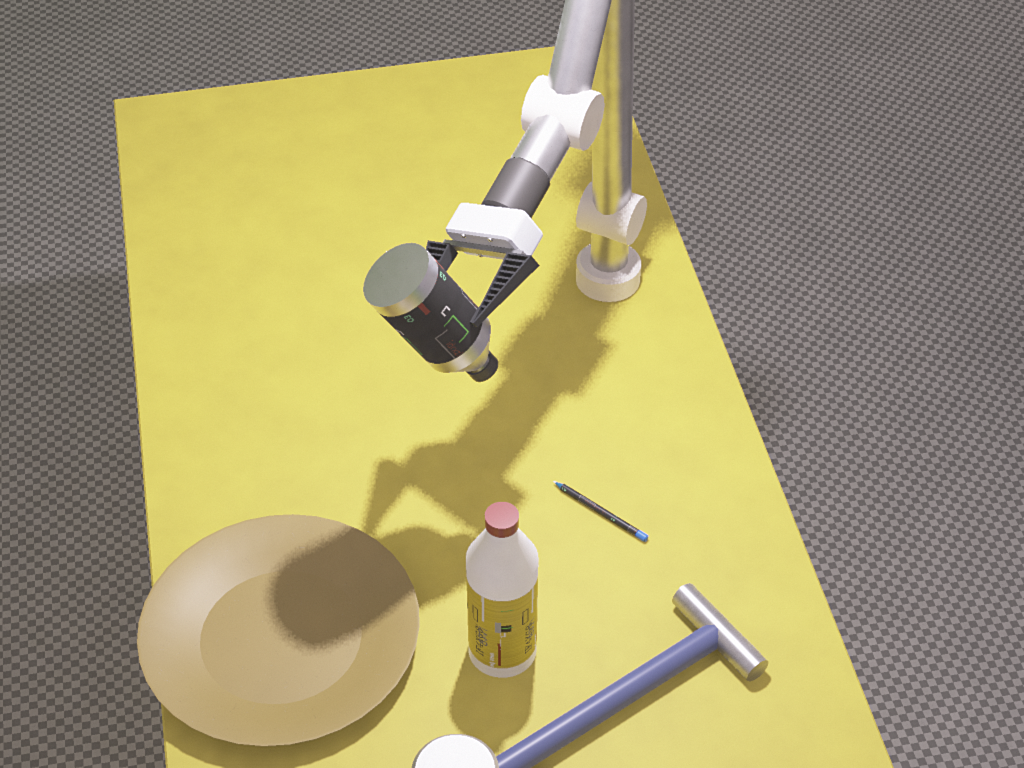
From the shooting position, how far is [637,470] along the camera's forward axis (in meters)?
1.833

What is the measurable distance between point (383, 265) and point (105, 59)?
230.8cm

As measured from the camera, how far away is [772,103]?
3.573m

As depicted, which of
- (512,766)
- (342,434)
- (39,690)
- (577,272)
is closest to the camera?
(512,766)

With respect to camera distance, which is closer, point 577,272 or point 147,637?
point 147,637

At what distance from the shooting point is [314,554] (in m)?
1.745

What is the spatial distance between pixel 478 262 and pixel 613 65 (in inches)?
14.60

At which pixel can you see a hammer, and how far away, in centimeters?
[644,679], 162.8 centimeters

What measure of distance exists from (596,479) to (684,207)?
160.7 cm

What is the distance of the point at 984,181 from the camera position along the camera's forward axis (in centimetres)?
340.7

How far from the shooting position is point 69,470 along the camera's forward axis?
2901 mm

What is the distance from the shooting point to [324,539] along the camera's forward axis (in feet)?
5.740

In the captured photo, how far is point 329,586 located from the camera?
1.725m

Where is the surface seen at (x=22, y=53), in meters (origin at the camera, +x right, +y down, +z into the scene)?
(-1.024, -0.691, 3.684)

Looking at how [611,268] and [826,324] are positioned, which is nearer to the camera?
[611,268]

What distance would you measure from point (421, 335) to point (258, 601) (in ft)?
1.123

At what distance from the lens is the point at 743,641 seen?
1.655m

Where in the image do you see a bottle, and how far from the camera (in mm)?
(502, 595), 1564 mm

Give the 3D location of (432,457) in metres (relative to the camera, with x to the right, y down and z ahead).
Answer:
(-0.083, 0.077, 1.845)
